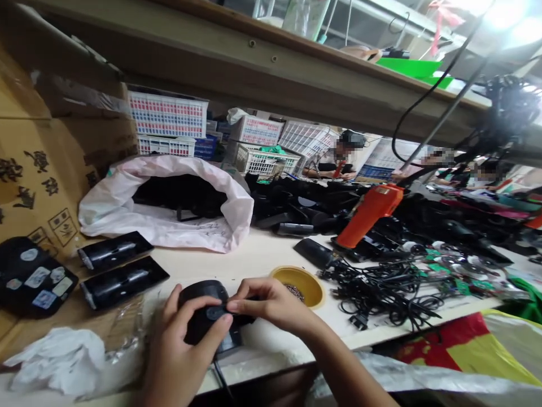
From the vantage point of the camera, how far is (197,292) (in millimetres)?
251

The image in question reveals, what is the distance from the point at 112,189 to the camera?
32.4 centimetres

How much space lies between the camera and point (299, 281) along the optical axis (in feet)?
1.285

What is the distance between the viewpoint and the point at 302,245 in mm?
544

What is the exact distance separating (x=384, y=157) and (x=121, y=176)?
3114 millimetres

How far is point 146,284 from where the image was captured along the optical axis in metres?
0.304

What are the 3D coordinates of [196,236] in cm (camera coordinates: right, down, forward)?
(-20.7, 12.1, 47.0)

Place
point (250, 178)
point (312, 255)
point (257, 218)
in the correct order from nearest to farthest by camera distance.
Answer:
point (312, 255) < point (257, 218) < point (250, 178)

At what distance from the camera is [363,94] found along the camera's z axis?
0.358 meters

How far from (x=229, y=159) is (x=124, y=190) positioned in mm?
2612

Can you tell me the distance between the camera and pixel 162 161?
13.82 inches

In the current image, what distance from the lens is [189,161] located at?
36.8 cm

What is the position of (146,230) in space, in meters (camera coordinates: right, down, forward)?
(-0.310, 0.090, 0.400)

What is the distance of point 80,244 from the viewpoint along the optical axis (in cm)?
32.3

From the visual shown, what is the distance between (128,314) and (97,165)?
443 millimetres

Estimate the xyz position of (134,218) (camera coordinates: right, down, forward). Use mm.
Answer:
(-338, 50, 394)

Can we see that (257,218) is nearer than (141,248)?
No

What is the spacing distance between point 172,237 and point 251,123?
2.457 m

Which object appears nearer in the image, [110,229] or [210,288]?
[210,288]

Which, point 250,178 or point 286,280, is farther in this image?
point 250,178

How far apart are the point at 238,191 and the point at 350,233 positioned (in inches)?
10.23

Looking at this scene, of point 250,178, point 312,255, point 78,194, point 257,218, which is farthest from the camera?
point 250,178

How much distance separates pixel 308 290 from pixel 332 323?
7.6 centimetres
